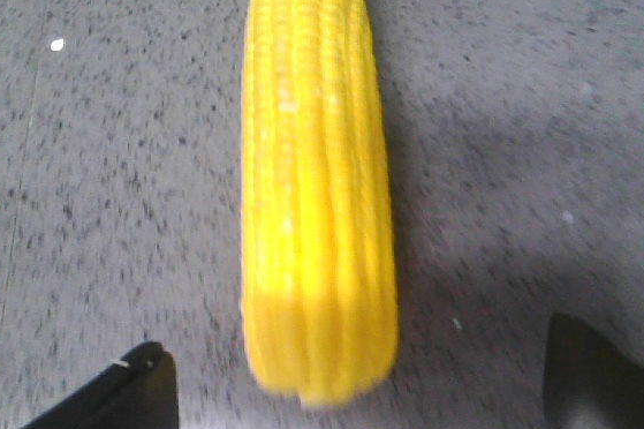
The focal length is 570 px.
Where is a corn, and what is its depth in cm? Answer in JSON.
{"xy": [319, 311], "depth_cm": 16.5}
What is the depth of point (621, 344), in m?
0.210
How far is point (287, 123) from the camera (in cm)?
17.5
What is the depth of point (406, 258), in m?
0.214
